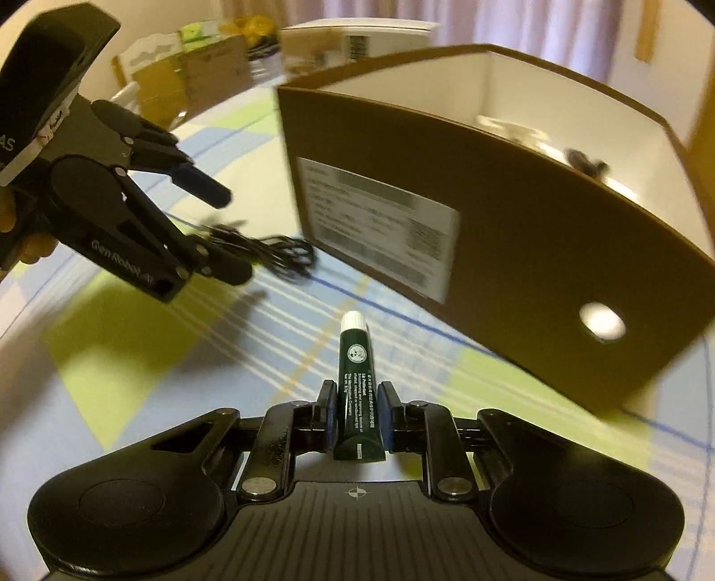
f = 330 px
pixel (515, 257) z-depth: 0.13 metres
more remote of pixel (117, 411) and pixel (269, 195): pixel (269, 195)
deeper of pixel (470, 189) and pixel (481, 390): pixel (481, 390)
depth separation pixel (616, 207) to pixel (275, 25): 1.02 metres
